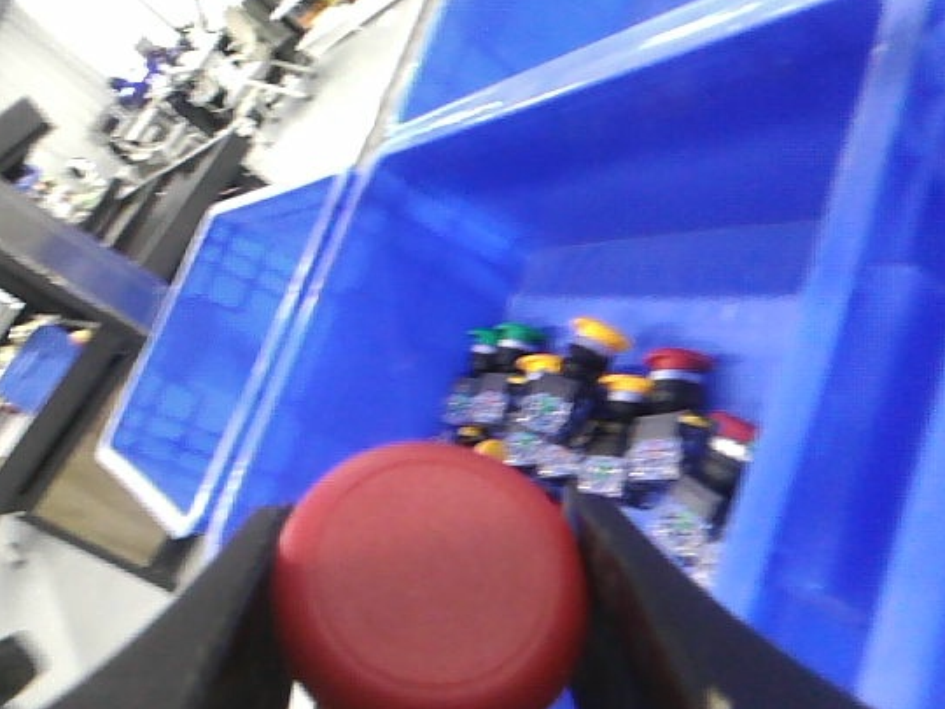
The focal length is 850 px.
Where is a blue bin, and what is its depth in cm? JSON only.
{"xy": [182, 408], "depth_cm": 103.6}
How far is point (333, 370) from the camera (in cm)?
62.7
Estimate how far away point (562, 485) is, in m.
0.534
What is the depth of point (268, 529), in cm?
10.3
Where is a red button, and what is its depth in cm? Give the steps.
Position in the image: (431, 583)
Endpoints: (273, 599), (585, 599)
Span in the image = 585 - 273 = 312 px
True span ≈ 3.4 cm
Distance = focal length · true span / span in the image = 850 · 3.4 / 312 = 9.3 cm
